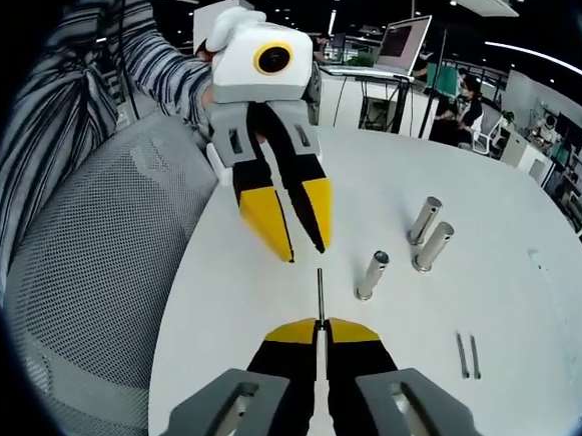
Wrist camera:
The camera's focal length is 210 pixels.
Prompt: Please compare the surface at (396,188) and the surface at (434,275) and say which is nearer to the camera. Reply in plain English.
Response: That's the surface at (434,275).

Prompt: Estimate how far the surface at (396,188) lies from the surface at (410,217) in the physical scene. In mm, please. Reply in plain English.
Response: ~72 millimeters

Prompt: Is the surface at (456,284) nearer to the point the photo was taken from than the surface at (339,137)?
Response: Yes

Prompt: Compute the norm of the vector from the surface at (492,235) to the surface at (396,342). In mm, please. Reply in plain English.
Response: 279 millimeters

